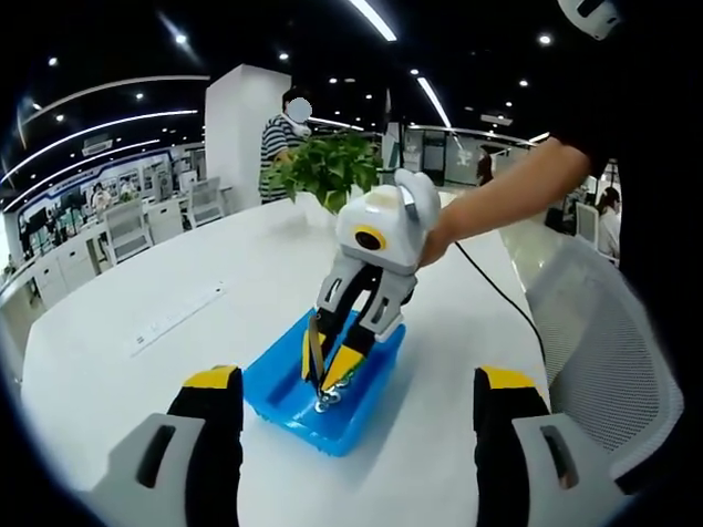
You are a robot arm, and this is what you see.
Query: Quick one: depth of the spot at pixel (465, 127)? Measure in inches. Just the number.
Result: 187.4
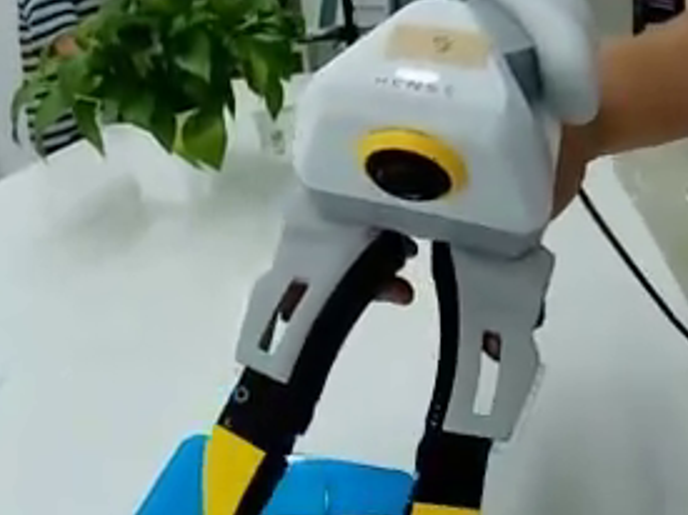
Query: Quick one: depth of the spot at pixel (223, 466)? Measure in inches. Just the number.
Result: 6.2
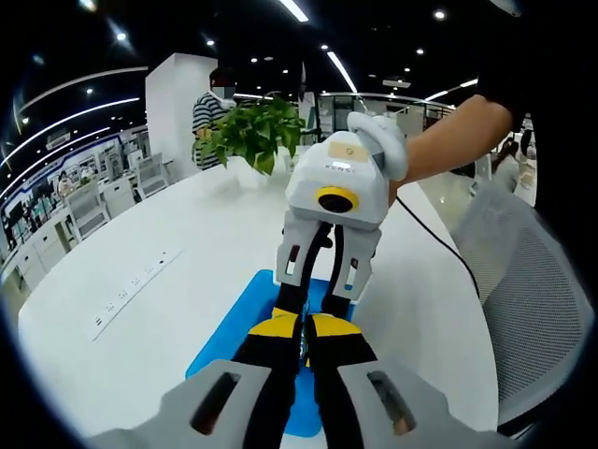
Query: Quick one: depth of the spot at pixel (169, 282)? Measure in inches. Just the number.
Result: 11.1
